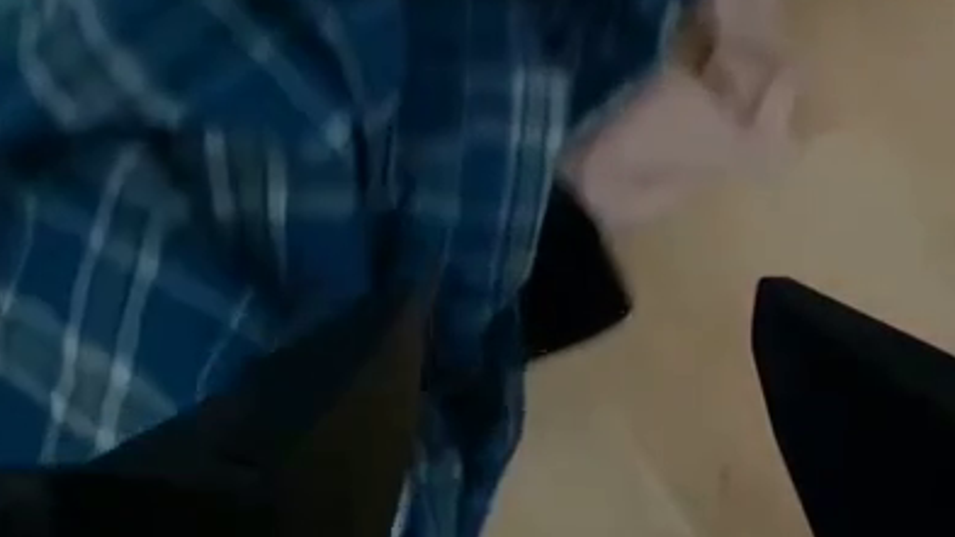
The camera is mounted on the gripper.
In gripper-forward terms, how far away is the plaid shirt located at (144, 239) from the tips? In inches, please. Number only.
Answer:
3.3
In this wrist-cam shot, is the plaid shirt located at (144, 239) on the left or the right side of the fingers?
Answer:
left
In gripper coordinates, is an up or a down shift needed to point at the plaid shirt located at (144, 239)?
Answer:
down
